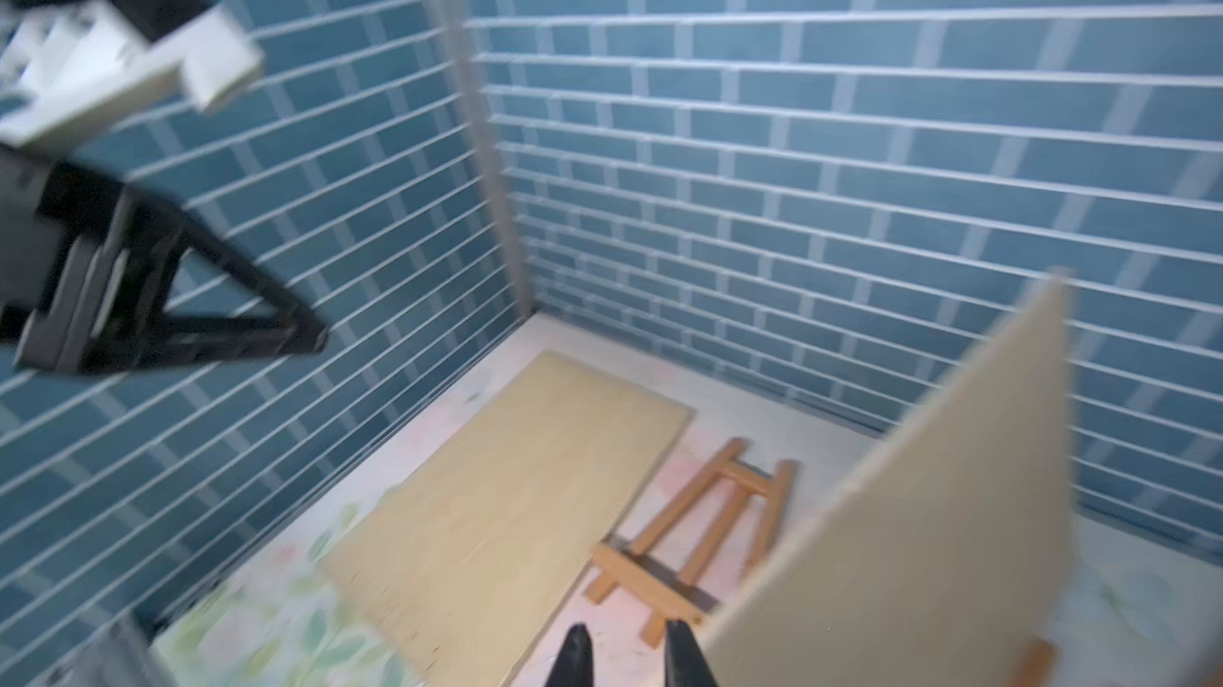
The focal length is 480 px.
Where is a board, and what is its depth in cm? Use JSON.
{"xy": [460, 565], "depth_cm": 60.0}
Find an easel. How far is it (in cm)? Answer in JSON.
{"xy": [620, 571], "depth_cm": 56.3}
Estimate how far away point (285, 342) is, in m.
0.213
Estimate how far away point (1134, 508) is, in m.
0.538
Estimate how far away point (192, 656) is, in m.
0.564
